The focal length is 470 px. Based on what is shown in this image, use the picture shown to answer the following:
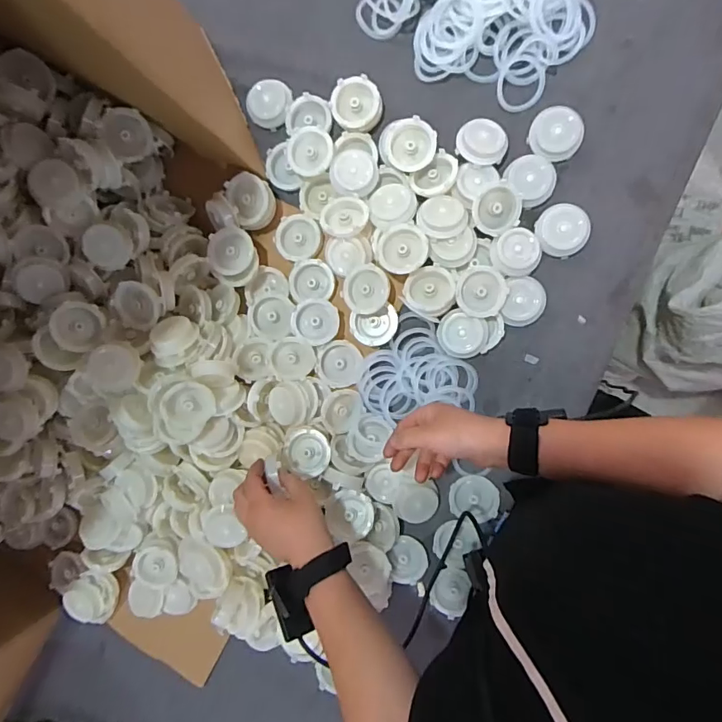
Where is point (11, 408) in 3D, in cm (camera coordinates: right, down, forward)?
(-40.7, 5.5, 55.0)

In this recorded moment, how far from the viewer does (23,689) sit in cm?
71.4

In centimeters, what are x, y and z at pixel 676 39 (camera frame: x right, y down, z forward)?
(35.0, -35.7, 52.5)

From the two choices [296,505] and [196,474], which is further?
[196,474]

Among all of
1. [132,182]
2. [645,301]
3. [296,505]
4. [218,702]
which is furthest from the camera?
[645,301]

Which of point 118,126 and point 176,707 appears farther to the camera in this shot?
point 176,707

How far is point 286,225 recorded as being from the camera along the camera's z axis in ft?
1.964

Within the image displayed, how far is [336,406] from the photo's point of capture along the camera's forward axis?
58.9cm

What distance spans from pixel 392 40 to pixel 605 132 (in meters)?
0.281

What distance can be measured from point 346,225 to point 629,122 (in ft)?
1.134

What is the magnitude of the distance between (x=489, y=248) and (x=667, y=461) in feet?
1.009

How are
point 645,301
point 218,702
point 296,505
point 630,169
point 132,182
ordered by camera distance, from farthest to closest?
point 645,301, point 218,702, point 132,182, point 630,169, point 296,505

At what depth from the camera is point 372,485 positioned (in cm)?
58.8

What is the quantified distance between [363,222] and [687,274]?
506 mm

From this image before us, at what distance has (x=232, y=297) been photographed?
1.942 feet

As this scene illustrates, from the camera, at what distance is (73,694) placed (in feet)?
2.380

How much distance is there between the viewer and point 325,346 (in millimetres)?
590

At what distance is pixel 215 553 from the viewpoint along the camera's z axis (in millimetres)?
565

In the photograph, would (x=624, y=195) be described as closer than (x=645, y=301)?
Yes

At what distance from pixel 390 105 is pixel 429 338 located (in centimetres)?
29.7

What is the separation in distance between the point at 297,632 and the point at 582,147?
62.2 cm

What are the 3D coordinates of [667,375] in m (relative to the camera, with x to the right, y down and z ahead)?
(0.570, 0.027, 0.881)

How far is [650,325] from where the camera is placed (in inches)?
32.57
